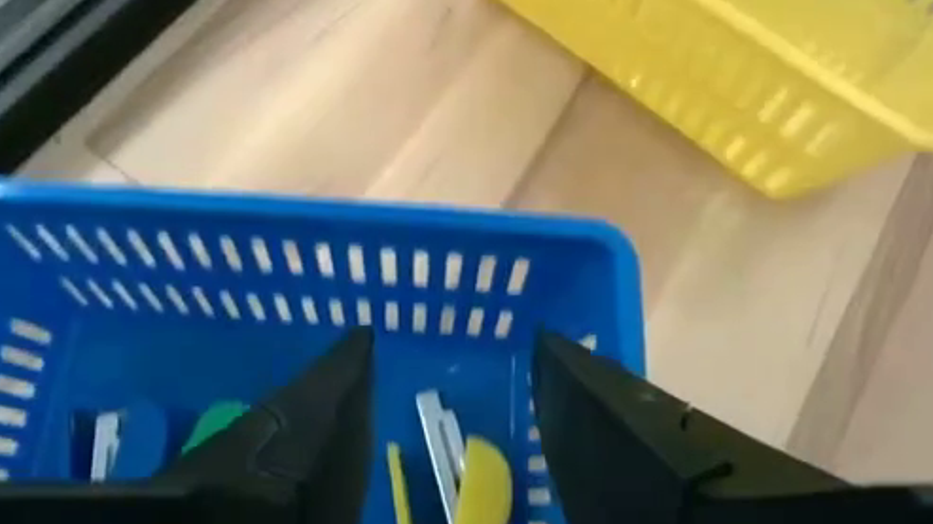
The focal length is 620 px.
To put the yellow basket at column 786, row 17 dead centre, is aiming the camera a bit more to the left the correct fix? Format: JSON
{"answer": "no"}

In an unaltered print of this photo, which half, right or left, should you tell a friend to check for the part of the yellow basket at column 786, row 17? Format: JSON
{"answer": "right"}

